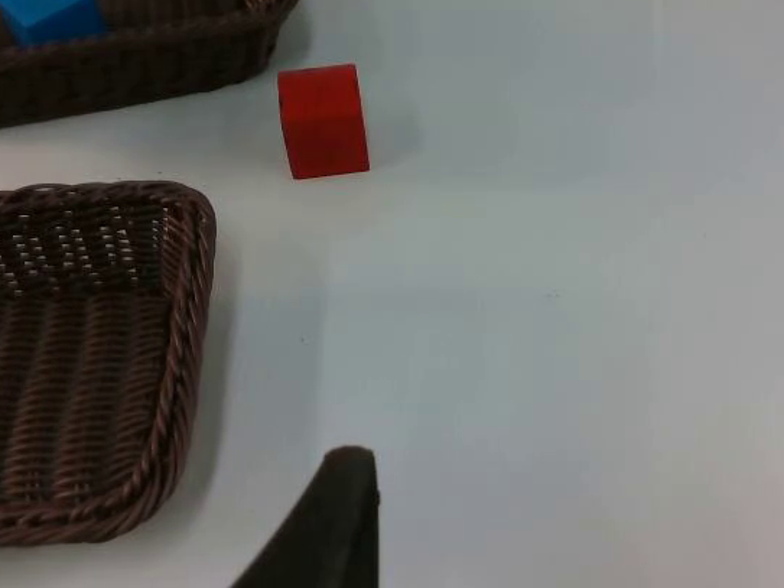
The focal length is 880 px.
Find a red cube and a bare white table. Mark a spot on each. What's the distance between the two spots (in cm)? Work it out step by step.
Red cube: pixel (321, 122), depth ≈ 52.4 cm
Bare white table: pixel (604, 256), depth ≈ 50.4 cm
Gap in the image plane ≈ 18.3 cm
Depth gap = 52.4 - 50.4 = 2.0 cm
Total distance = sqrt(gap in the image plane^2 + depth gap^2) = sqrt(18.3^2 + 2.0^2) = 18.4 cm
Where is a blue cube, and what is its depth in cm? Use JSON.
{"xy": [46, 3], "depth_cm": 57.4}
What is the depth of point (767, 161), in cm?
54.7
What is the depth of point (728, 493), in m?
0.408
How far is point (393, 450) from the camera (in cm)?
43.1
